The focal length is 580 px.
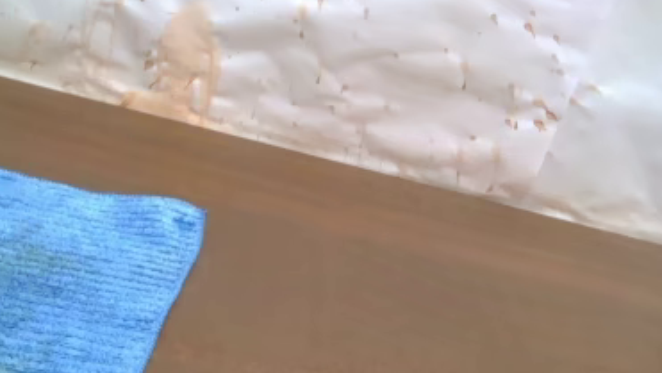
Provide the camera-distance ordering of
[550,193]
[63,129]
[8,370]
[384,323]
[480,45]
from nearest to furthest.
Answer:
[8,370] → [384,323] → [63,129] → [480,45] → [550,193]

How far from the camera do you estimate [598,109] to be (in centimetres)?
62.0

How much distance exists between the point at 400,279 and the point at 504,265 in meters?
0.124

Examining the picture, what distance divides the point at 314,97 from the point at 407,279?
0.239m

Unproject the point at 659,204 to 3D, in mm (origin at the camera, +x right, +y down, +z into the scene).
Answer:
(380, 21, 665)

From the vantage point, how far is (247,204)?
1.648ft

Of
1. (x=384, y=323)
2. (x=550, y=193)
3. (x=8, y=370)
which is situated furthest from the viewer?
(x=550, y=193)

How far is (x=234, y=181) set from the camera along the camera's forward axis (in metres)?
0.534

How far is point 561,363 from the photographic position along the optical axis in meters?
0.419

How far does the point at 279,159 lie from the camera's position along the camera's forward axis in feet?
1.966

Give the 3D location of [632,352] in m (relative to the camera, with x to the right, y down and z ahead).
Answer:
(0.244, 0.134, 0.457)

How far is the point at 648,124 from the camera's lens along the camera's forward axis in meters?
0.626

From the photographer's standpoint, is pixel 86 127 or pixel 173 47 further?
pixel 173 47

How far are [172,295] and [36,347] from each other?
0.287ft

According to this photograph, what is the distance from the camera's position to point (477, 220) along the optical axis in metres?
0.597

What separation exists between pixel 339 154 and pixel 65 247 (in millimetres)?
327

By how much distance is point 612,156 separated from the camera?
2.102 feet

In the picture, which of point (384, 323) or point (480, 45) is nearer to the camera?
point (384, 323)

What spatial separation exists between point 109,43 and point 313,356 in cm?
40.5

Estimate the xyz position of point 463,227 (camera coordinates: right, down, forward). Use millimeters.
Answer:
(132, 42, 576)

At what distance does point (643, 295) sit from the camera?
0.549 metres

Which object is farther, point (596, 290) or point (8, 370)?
point (596, 290)

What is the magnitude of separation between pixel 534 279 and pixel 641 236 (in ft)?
0.803
